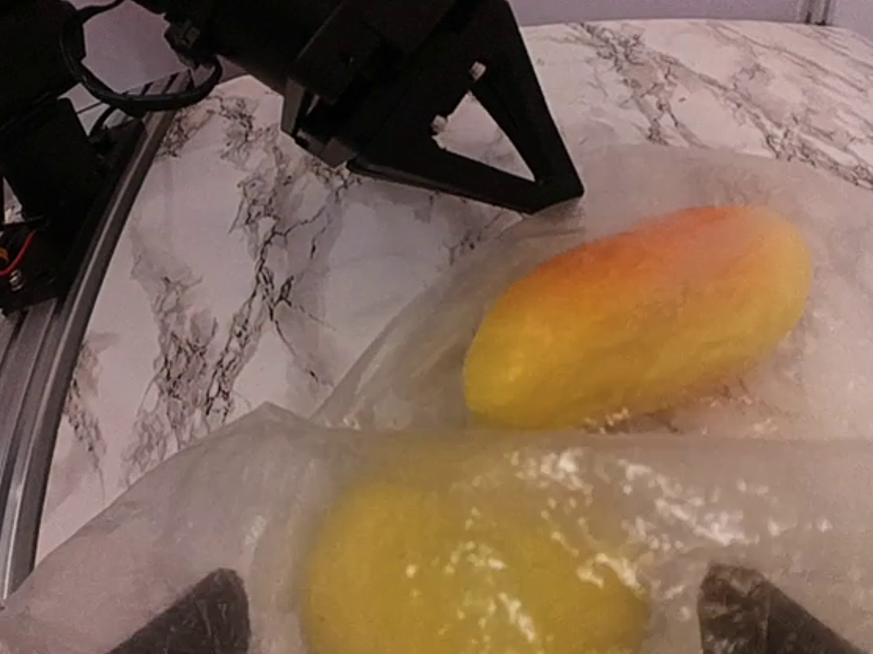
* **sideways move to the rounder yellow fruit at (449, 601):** Left by 0.4 cm.
